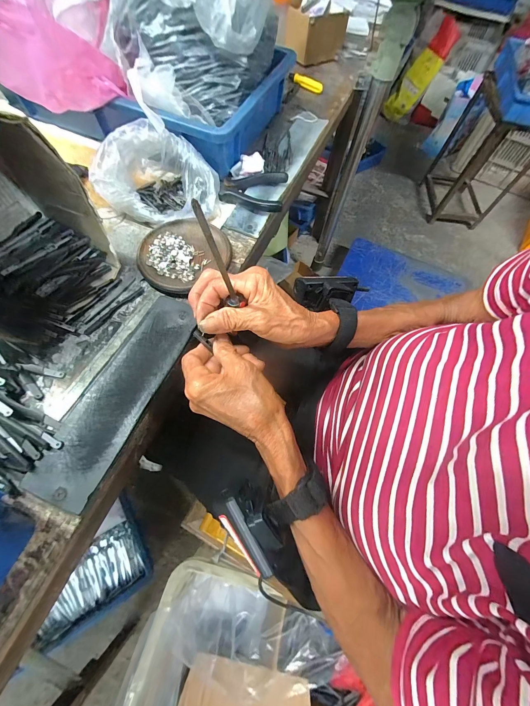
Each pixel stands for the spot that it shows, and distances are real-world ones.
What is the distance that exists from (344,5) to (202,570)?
56.28 inches

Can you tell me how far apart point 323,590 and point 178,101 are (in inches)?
22.36

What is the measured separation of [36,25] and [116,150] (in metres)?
0.115

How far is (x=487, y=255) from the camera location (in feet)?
4.078

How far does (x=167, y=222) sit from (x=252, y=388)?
268 mm

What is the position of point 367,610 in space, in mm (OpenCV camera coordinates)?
(74, 187, 196)

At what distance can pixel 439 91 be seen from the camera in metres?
1.600

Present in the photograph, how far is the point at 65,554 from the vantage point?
0.716 ft

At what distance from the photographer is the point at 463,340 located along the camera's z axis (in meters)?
0.223

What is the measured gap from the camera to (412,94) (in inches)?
64.87

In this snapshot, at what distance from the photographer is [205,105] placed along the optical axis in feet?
1.279

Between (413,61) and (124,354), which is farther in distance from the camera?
(413,61)

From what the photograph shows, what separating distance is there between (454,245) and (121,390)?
5.185 ft

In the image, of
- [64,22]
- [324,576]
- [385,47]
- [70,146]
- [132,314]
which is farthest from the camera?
[385,47]

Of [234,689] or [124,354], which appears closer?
[124,354]

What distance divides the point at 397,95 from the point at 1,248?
2.270m

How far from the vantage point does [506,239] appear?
1340 millimetres

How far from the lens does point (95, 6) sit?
1.149 ft

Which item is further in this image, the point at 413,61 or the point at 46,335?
the point at 413,61

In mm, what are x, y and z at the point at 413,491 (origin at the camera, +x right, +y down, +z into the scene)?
(106, 99, 193)

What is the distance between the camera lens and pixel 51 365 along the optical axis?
0.279 metres

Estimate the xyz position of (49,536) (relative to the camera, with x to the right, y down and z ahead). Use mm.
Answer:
(-174, 148, 218)

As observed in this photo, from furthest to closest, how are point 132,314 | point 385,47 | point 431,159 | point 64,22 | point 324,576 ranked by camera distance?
point 431,159 > point 385,47 > point 64,22 > point 132,314 > point 324,576
